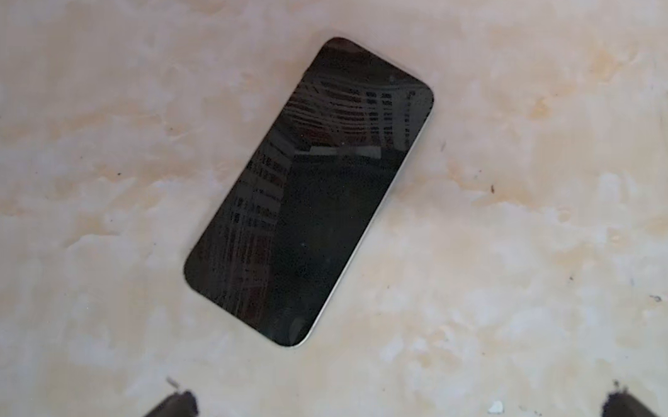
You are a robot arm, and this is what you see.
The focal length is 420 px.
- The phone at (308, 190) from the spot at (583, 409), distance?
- About 17.1 centimetres
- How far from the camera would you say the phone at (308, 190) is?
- About 22.4 centimetres
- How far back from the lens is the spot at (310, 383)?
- About 21.7 centimetres
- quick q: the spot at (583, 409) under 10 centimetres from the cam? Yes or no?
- No
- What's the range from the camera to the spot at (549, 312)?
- About 20.8 centimetres
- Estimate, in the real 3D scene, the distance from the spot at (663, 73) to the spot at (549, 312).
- About 15.1 centimetres
